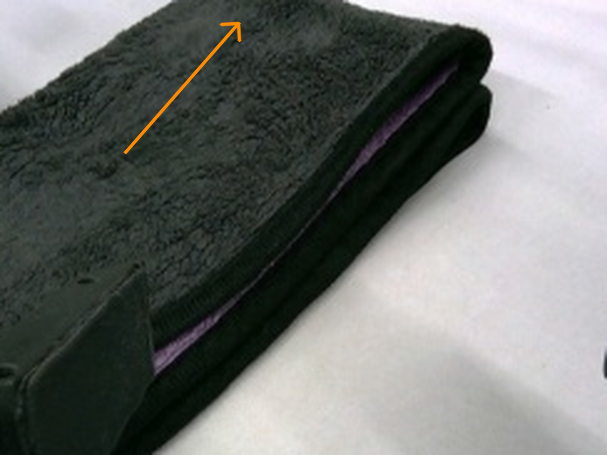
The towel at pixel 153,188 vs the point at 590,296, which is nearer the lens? The point at 590,296.
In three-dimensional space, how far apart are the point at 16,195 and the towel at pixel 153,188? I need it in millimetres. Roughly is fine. 52mm.
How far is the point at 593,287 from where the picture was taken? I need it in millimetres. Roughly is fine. 143mm.
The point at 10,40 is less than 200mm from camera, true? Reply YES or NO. NO.
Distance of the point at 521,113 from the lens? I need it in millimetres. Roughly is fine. 185mm.
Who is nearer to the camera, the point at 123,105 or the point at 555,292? The point at 555,292.
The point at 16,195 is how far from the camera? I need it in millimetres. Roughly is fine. 188mm.
